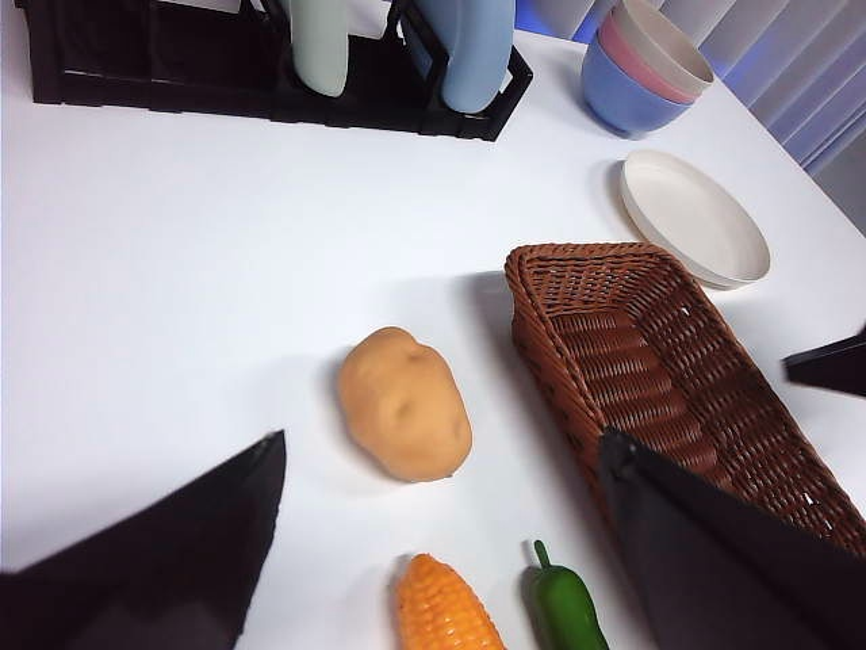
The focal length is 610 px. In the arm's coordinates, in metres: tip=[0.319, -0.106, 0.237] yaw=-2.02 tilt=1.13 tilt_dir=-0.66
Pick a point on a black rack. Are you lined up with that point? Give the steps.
Black rack: pixel (204, 81)
Going straight down, the gripper lands: below the image
Offset right in the image ≈ -0.123 m
Offset up in the image ≈ 0.388 m
Image right, in the arm's axes = (cos(yaw), sin(yaw)) = (cos(-2.02), sin(-2.02)) = (-0.434, -0.901)
Image up, in the arm's axes = (-sin(yaw), cos(yaw)) = (0.901, -0.434)
Move = offset right · image right + offset up · image up = -0.123 · (-0.434, -0.901) + 0.388 · (0.901, -0.434) = (0.403, -0.058) m
Goal = tip + move = (0.319, -0.106) + (0.403, -0.058) = (0.722, -0.164) m
Length of the move = √(0.403² + (-0.058)²) = 0.407 m
Lined up (within 0.02 m)? 0.407 ≥ 0.02, so no
